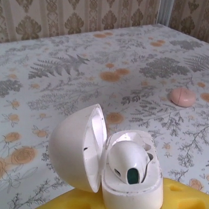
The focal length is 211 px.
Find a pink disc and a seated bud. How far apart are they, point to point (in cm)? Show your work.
Pink disc: pixel (181, 96), depth ≈ 40.1 cm
Seated bud: pixel (126, 161), depth ≈ 6.5 cm
Gap across the image ≈ 11.1 cm
Depth gap = 40.1 - 6.5 = 33.6 cm
Distance = √(gap across the image² + depth gap²) = √(11.1² + 33.6²) = 35.4 cm
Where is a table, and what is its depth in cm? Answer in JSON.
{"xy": [36, 64], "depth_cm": 46.3}
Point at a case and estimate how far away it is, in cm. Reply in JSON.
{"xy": [130, 199], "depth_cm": 6.0}
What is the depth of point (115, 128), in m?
0.332
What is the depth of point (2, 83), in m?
0.386
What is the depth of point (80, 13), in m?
0.646
